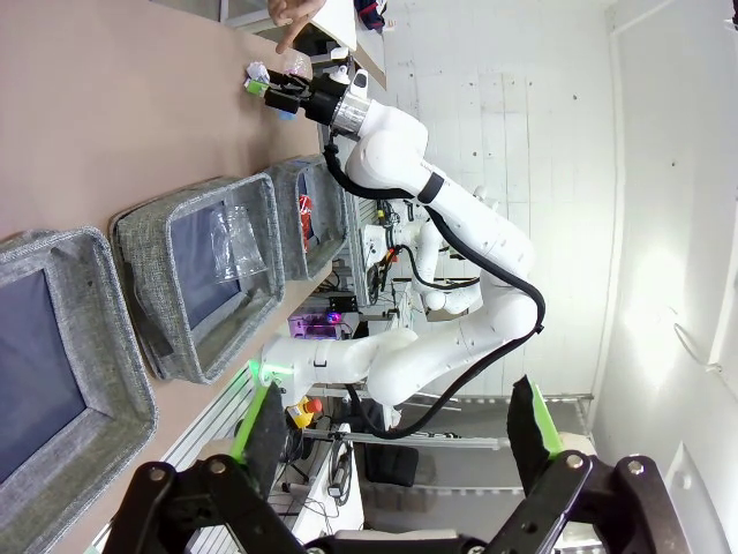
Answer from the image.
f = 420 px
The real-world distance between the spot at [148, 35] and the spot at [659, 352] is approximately 3.16 m.
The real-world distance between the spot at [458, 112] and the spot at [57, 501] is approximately 3.68 m.
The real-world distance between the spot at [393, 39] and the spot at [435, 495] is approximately 3.89 m.
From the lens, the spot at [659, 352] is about 2.43 m away.
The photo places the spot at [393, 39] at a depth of 3.26 m.
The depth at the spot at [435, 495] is 3.08 m.
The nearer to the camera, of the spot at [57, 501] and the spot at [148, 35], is the spot at [57, 501].
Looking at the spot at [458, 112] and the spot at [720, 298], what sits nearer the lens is the spot at [720, 298].
